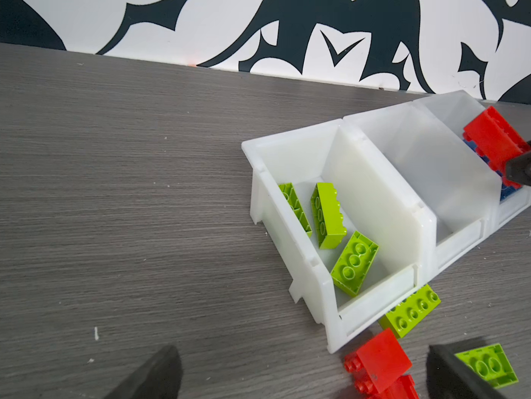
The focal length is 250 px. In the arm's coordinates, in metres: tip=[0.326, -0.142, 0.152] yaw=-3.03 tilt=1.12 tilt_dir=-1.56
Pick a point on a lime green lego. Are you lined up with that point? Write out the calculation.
Lime green lego: at (486, 360)
Spot straight below the gripper: (262, 394)
Gap right in the image ≈ 0.211 m
Gap up in the image ≈ 0.025 m
Image right, in the arm's axes = (cos(yaw), sin(yaw)) = (cos(-3.03), sin(-3.03)) = (-0.994, -0.111)
Image up, in the arm's axes = (-sin(yaw), cos(yaw)) = (0.111, -0.994)
Move = gap right × image right + gap up × image up = 0.211 × (-0.994, -0.111) + 0.025 × (0.111, -0.994) = (-0.207, -0.048) m
New position = tip + move = (0.326, -0.142) + (-0.207, -0.048) = (0.119, -0.190) m
Distance to move = √((-0.207)² + (-0.048)²) = 0.212 m
Lined up (within 0.02 m)? 0.212 ≥ 0.02, so no
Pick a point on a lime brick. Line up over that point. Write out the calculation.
Lime brick: at (350, 270)
Spot straight below the gripper: (262, 394)
Gap right in the image ≈ 0.081 m
Gap up in the image ≈ 0.100 m
Image right, in the arm's axes = (cos(yaw), sin(yaw)) = (cos(-3.03), sin(-3.03)) = (-0.994, -0.111)
Image up, in the arm's axes = (-sin(yaw), cos(yaw)) = (0.111, -0.994)
Move = gap right × image right + gap up × image up = 0.081 × (-0.994, -0.111) + 0.100 × (0.111, -0.994) = (-0.069, -0.108) m
New position = tip + move = (0.326, -0.142) + (-0.069, -0.108) = (0.257, -0.250) m
Distance to move = √((-0.069)² + (-0.108)²) = 0.128 m
Already lined up (within 0.02 m)? 0.128 ≥ 0.02, so no
